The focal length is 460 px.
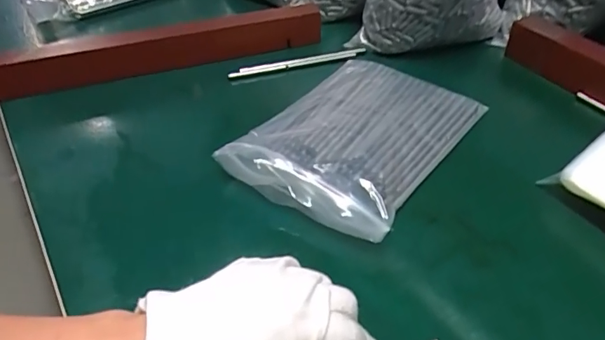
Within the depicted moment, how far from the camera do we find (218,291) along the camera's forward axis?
21.4cm

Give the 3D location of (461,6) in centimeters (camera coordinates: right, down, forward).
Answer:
(15.2, -15.7, 43.7)

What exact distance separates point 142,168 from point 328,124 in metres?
0.155

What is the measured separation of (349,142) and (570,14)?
27.5 centimetres

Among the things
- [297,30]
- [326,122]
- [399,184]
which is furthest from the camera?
[297,30]

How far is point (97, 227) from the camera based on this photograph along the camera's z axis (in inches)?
12.62

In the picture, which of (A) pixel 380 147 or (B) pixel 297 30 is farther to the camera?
(B) pixel 297 30

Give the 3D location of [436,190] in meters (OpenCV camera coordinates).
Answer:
(0.099, 0.015, 0.337)

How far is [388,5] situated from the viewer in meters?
0.445

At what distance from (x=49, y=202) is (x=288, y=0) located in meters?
0.368

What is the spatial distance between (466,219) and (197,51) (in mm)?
325

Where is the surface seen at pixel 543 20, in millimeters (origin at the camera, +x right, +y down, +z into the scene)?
(237, -147, 449)

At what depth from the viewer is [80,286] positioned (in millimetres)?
297

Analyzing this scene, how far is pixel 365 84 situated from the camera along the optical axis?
40.7 cm

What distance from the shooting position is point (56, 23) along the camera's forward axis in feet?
1.903

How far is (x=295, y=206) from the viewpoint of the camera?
32.3cm

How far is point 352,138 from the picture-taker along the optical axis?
0.355 meters

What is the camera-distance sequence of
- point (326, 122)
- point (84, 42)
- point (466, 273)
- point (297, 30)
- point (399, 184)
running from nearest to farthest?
point (466, 273) → point (399, 184) → point (326, 122) → point (84, 42) → point (297, 30)

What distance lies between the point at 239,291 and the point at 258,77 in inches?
11.87

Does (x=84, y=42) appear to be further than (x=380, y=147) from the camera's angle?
Yes

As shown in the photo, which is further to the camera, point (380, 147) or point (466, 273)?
point (380, 147)

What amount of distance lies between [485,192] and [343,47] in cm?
22.9

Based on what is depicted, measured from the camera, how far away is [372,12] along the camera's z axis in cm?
47.0
